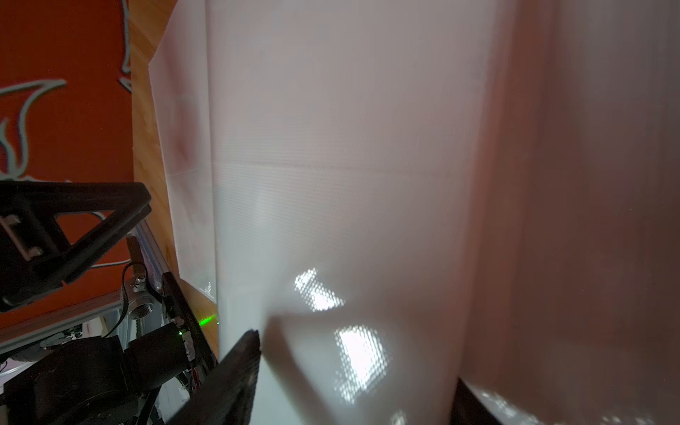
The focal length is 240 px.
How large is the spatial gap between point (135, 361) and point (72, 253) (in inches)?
8.01

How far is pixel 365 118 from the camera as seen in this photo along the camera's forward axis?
0.069 m

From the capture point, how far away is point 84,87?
354mm

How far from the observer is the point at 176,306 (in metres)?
0.340

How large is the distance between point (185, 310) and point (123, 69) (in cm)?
36.1

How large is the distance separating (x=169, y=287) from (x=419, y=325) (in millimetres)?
391

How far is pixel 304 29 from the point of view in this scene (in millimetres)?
80

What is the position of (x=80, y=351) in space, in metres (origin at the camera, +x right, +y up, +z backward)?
(-0.275, -0.146, -0.259)

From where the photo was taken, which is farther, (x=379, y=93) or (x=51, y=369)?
(x=51, y=369)

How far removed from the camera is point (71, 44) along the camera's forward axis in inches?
12.77

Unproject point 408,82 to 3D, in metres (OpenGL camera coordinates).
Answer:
(0.020, 0.031, -0.063)

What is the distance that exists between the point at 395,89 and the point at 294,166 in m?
0.039

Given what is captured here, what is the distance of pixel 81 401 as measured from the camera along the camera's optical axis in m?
0.233

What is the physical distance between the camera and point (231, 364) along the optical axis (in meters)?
0.075

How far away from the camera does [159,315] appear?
43.3 cm

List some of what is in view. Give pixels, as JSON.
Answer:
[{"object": "sleeve", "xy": [350, 220]}]

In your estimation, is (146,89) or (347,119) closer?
(347,119)

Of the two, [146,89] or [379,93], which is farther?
[146,89]
